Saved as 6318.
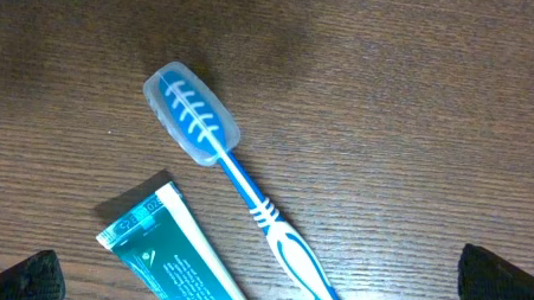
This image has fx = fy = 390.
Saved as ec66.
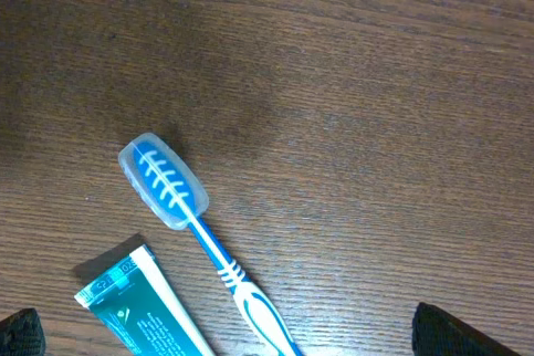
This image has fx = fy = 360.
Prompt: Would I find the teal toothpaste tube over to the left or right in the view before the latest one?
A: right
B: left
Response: B

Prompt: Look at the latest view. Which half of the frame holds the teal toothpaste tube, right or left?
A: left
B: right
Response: A

